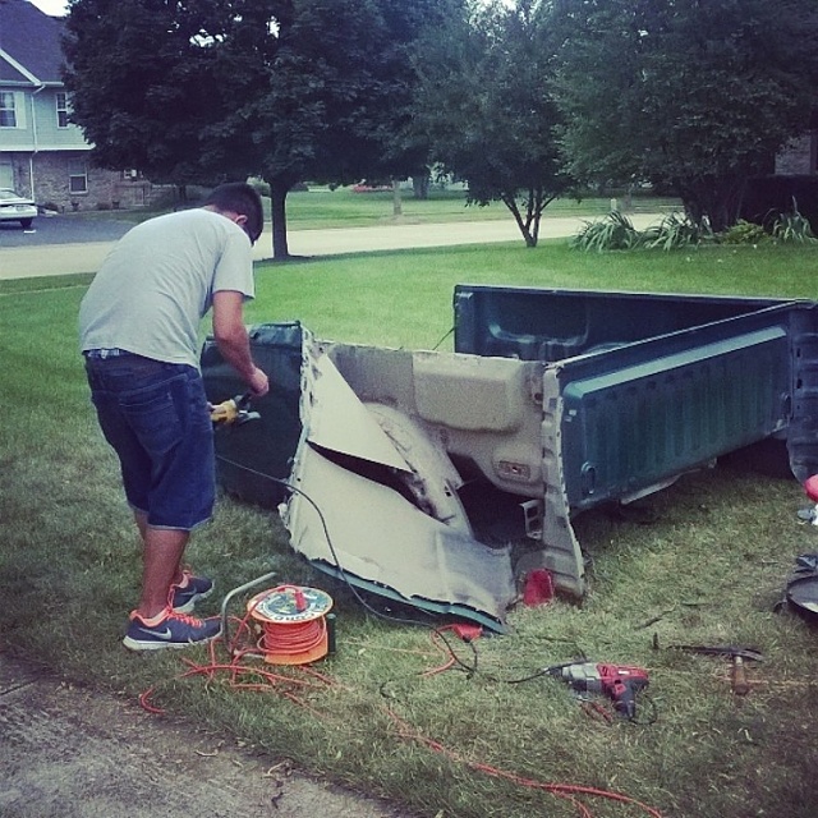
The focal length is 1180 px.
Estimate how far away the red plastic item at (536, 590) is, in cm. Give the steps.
Edge pixels: (538, 569), (538, 606)
Actual size: about 14.7 cm
Size in pixels = 606 - 569 = 37 px
Distance from the camera = focal length * actual size / size in pixels = 1180 * 14.7 / 37 = 468.8 cm
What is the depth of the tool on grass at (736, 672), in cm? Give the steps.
Edge pixels: (673, 644), (745, 694)
Actual size: about 30.8 cm
Size in pixels = sqrt((745 - 673)^2 + (694 - 644)^2) = 88 px
Distance from the camera = focal length * actual size / size in pixels = 1180 * 30.8 / 88 = 413.0 cm
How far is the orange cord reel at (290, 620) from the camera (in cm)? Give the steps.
Edge pixels: (246, 605), (333, 605)
Actual size: about 31.1 cm
Size in pixels = 333 - 246 = 87 px
Distance from the camera = focal length * actual size / size in pixels = 1180 * 31.1 / 87 = 421.8 cm
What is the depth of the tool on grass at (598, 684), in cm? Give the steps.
Edge pixels: (549, 668), (636, 714)
Actual size: about 32.6 cm
Size in pixels = sqrt((636 - 549)^2 + (714 - 668)^2) = 98 px
Distance from the camera = focal length * actual size / size in pixels = 1180 * 32.6 / 98 = 392.5 cm
